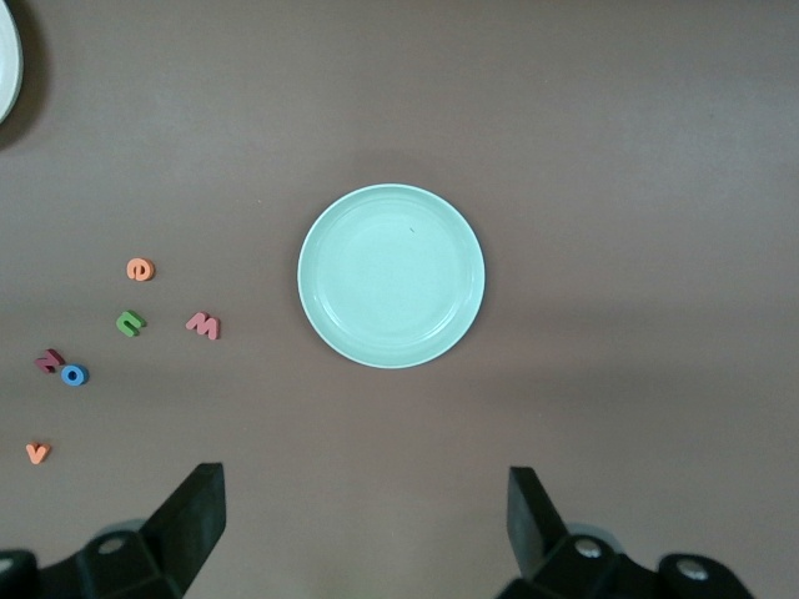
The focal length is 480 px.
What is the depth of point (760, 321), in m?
0.549
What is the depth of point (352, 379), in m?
0.562
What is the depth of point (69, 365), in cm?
55.7
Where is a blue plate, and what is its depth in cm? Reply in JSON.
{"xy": [392, 271], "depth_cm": 53.2}
